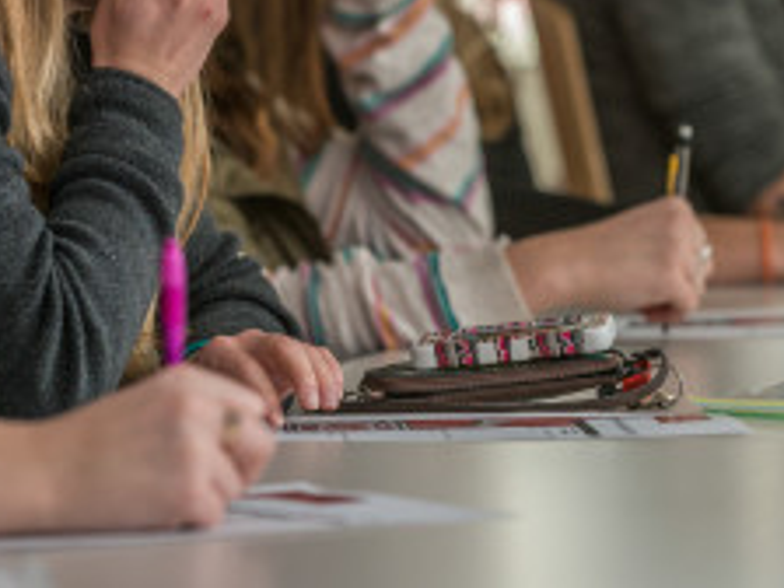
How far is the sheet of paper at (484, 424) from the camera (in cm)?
225.0
